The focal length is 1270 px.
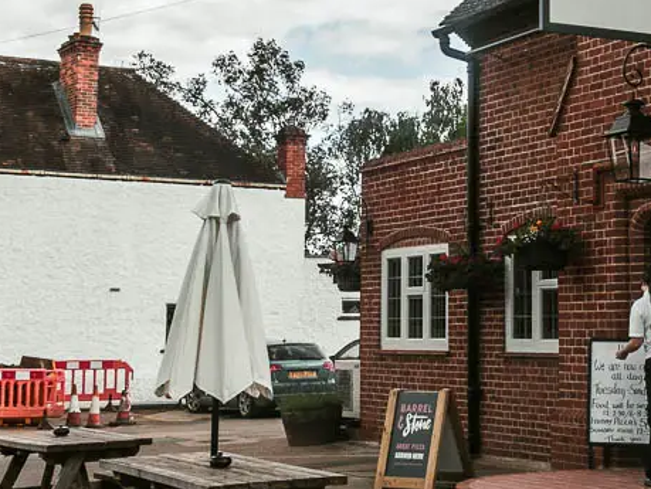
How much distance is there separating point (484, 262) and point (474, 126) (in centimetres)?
180

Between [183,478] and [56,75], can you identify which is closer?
[183,478]

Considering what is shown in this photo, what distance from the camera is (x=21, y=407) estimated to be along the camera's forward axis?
74.4 ft

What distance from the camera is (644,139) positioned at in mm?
11317

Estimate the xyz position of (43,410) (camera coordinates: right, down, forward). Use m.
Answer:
(-4.88, 2.86, 22.74)

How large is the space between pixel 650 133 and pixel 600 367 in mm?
2192

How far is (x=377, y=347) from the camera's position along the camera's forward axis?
57.2ft

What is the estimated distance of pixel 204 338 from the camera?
831 centimetres

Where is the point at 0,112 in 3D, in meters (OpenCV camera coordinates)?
(-7.77, -3.19, 31.03)

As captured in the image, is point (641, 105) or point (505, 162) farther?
point (505, 162)

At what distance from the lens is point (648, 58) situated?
459 inches

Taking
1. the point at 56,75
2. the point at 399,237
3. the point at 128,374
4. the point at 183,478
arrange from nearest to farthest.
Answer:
1. the point at 183,478
2. the point at 399,237
3. the point at 128,374
4. the point at 56,75

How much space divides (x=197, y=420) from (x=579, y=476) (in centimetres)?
1397

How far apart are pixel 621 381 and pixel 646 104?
8.45ft

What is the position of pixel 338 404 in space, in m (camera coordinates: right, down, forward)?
(0.19, 2.21, 17.85)

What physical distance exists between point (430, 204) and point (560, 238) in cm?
390

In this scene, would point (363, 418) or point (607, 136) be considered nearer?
point (607, 136)

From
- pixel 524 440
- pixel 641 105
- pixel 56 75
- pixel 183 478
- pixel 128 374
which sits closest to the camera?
pixel 183 478

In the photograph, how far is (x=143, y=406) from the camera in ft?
96.1

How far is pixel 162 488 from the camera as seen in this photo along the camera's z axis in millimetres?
7917

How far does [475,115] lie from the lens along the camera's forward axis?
1547 cm

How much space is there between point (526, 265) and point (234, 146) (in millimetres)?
22074

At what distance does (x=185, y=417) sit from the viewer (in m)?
25.6
